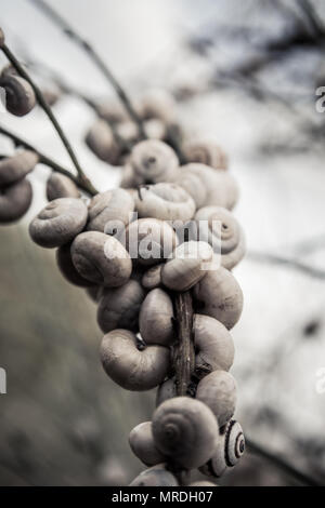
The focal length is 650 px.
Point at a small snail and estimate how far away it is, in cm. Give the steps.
Pixel: (133, 361)
Endpoints: (102, 345), (164, 377)
Size in the image = sqrt((164 - 102)**2 + (377 - 345)**2) = 70 px
Actual size ~ 1.7 cm
Distance = focal length * actual size / size in the image = 650 * 1.7 / 70 = 15.8 cm
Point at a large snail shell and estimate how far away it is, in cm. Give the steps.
Pixel: (185, 431)
Endpoints: (168, 400), (203, 463)
Size in the image = sqrt((203 - 168)**2 + (463 - 400)**2) = 72 px
Actual size ~ 1.5 cm
Distance = focal length * actual size / size in the image = 650 * 1.5 / 72 = 13.5 cm
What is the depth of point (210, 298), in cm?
16.4
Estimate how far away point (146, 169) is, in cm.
19.7
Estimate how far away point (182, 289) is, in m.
0.162
